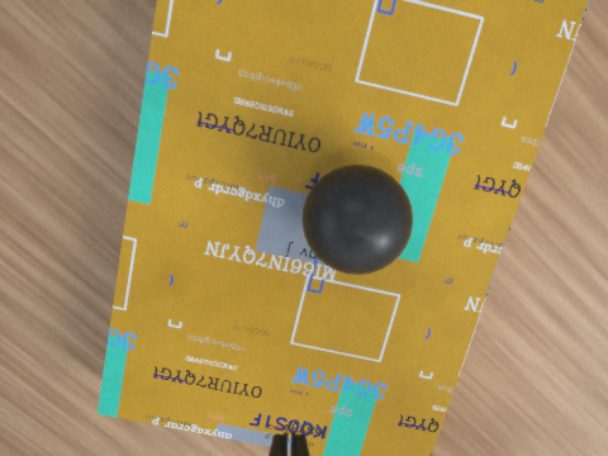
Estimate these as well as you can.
Tell me the distance from the viewpoint to the ball at (x=357, y=219). [mm]
Answer: 182 mm
How do the point at (x=291, y=428) and the book at (x=245, y=177) compare, which is closer to the camera?
Answer: the book at (x=245, y=177)
Let me check the distance from the point at (x=326, y=345) to the book at (x=245, y=177). [mm]
Answer: 86 mm
I want to know how far the point at (x=22, y=123) is from the camera. [mm]
Answer: 235 mm
Distance of the point at (x=365, y=253) from the lens (mm)?
Answer: 186 mm
Could you estimate how far the point at (x=5, y=177) is from the camera (mm)?
Answer: 242 mm
depth from camera for the point at (x=152, y=246)
[mm]
Answer: 227 mm
